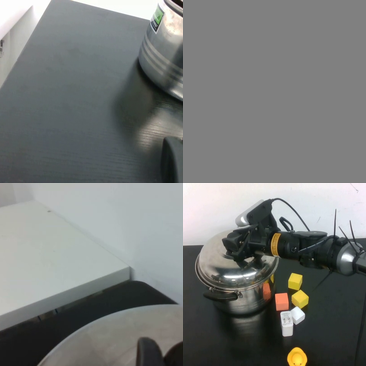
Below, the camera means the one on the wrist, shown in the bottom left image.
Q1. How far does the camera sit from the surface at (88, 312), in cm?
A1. It's roughly 44 centimeters from the lens.

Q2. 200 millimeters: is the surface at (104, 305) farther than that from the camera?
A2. yes

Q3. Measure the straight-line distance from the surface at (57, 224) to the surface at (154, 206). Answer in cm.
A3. About 38 centimeters, straight-line.

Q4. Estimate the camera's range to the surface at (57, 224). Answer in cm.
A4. Maybe 77 centimeters.

